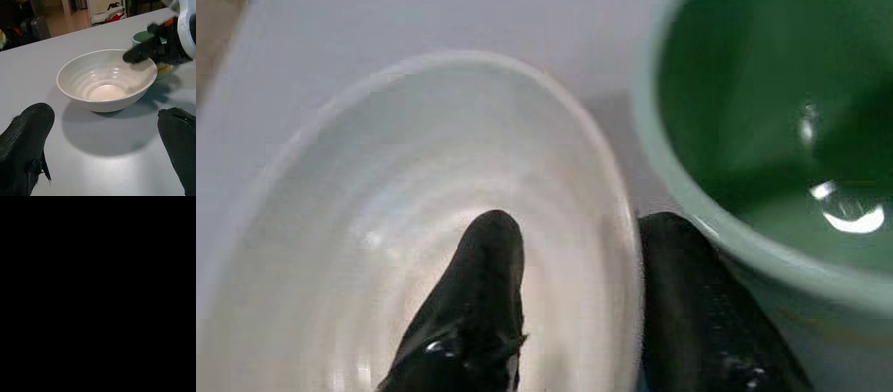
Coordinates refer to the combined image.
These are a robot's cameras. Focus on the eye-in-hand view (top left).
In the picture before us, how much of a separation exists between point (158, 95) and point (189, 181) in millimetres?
243

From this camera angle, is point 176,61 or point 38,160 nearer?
point 38,160

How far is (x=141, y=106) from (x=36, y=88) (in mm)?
233

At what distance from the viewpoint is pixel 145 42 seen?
0.817 feet

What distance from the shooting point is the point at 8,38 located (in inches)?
48.29

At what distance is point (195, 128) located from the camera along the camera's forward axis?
72 millimetres

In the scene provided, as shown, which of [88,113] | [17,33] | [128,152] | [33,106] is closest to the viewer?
[33,106]

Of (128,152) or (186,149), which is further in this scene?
(128,152)

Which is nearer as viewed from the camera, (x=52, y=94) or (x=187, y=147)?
(x=187, y=147)

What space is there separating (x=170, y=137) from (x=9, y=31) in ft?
4.796

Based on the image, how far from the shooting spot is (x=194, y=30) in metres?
0.195

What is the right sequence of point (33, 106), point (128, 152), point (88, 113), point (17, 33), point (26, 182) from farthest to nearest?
point (17, 33) → point (88, 113) → point (128, 152) → point (33, 106) → point (26, 182)

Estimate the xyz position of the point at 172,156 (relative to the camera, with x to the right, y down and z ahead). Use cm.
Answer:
(3.9, 3.1, 8.8)

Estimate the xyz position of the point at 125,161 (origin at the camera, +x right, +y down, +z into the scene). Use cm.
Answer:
(3.6, 8.3, 21.8)

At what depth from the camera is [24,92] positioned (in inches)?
14.33

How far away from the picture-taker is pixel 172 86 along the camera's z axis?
31.8cm

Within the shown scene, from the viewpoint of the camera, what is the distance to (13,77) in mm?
423

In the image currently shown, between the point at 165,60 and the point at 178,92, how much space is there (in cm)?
9.0

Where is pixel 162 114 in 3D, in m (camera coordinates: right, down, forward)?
(0.037, 0.009, 0.097)

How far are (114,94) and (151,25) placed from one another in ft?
0.420

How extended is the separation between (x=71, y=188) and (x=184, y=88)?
0.845 feet

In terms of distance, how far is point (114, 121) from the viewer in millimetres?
269

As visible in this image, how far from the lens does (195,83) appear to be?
319 mm
